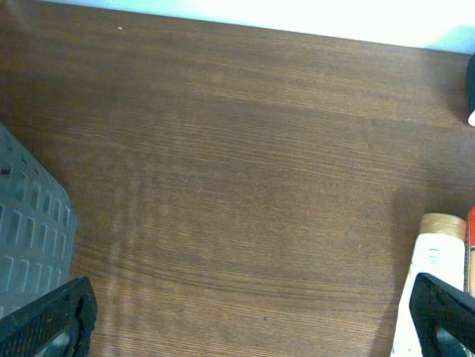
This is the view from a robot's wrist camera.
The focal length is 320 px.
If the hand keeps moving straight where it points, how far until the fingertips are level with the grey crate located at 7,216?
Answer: 15.2 centimetres
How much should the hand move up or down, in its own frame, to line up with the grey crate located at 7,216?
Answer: Down: 7.2 centimetres
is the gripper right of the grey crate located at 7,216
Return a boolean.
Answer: True
